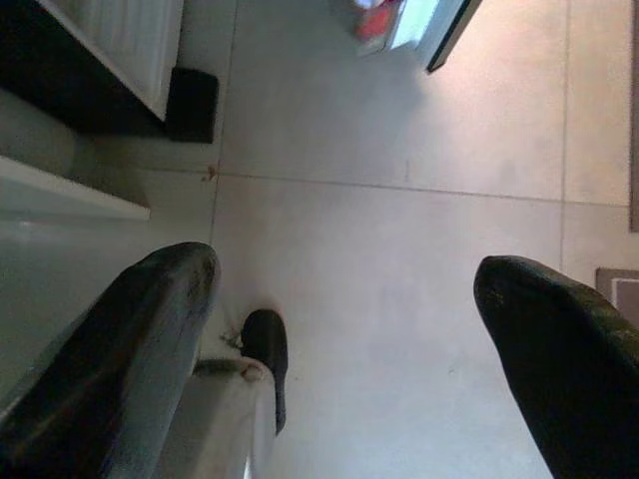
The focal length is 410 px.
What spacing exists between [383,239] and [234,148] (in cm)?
28.0

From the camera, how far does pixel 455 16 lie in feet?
1.571

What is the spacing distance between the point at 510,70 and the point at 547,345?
0.714 m

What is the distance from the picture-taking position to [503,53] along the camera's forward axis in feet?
2.171

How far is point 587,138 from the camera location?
65.8 centimetres

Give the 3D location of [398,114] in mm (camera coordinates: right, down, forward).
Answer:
(131, -198, 651)

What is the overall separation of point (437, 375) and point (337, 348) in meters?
0.165

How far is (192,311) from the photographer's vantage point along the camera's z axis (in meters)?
0.086

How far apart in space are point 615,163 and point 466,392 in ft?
1.478

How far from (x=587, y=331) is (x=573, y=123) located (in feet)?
2.409

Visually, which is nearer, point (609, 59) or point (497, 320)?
point (497, 320)

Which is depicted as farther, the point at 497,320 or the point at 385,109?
the point at 385,109

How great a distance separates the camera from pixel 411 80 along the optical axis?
0.649m

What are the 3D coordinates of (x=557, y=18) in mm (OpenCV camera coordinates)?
(402, -366, 671)

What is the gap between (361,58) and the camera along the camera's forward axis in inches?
25.36

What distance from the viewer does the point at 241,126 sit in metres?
0.643

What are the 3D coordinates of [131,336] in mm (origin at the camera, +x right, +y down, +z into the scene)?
(-28, 15, 61)

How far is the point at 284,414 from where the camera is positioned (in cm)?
60.4

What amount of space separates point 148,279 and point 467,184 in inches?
25.32

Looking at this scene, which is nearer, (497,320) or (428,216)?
(497,320)

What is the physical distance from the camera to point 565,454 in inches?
2.84
